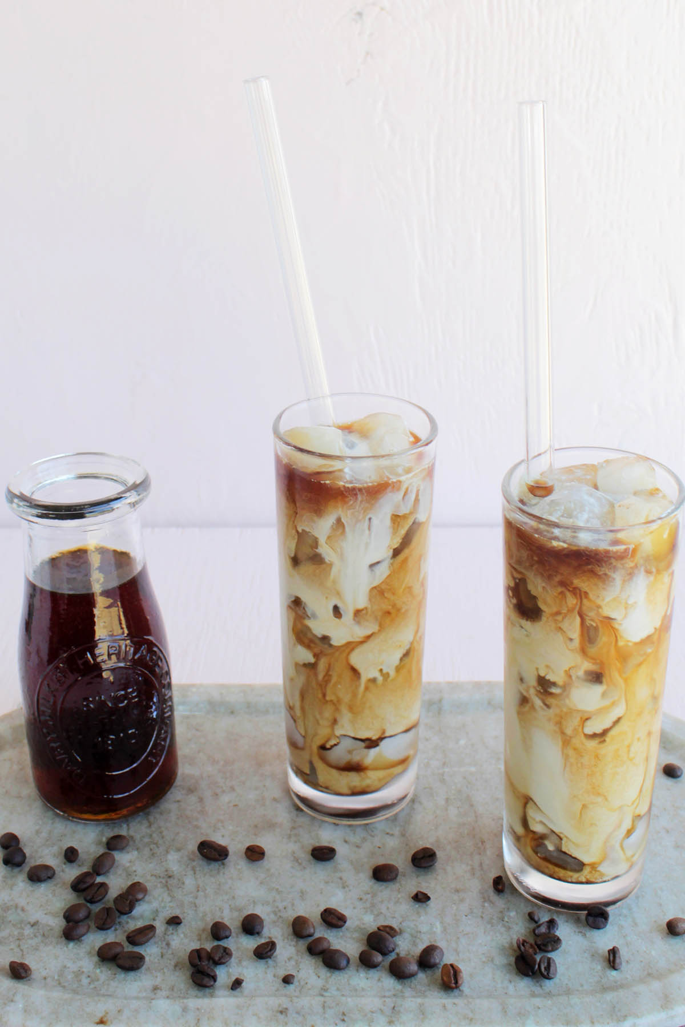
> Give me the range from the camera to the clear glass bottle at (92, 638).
603mm.
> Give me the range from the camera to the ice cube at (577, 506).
537mm.
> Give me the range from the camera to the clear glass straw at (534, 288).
549mm.
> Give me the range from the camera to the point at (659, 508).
534mm.
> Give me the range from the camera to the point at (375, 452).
578mm.
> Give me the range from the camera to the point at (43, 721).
609mm.
